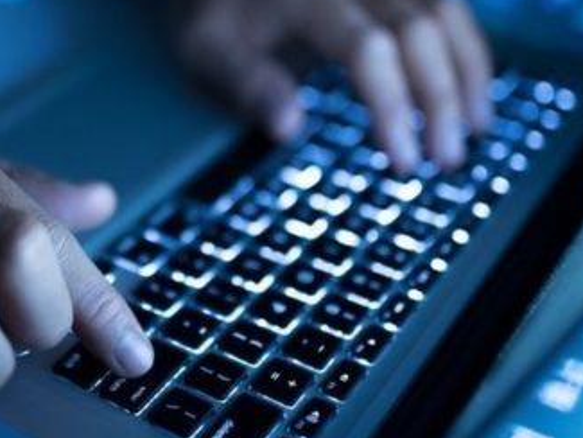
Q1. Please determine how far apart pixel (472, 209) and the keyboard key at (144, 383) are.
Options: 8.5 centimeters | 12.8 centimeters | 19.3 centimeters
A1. 12.8 centimeters

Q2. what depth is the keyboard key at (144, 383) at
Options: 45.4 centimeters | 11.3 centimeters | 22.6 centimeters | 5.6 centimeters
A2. 45.4 centimeters

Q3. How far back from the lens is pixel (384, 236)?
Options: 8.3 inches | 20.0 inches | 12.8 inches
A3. 20.0 inches

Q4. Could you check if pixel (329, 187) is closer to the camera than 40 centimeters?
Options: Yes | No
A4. No

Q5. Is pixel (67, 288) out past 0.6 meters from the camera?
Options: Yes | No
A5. No

